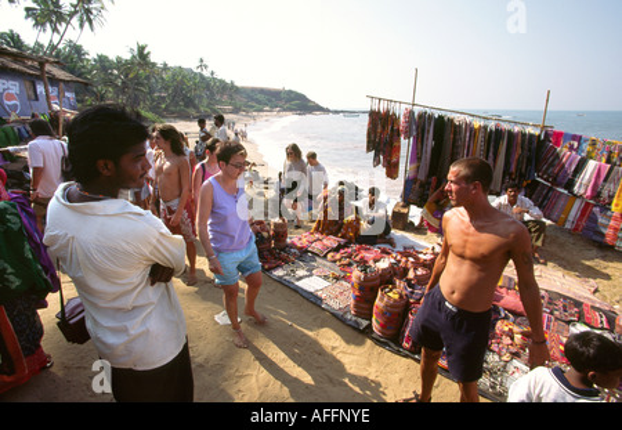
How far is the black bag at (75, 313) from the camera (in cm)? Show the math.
Endpoints: (62, 289), (73, 344)
Physical size ≈ 30.1 cm
Size in the image = √((73 − 62)² + (344 − 289)²) = 56 px
Focal length ≈ 320 px
Depth = focal length × physical size / size in the image = 320 × 30.1 / 56 = 172.0 cm
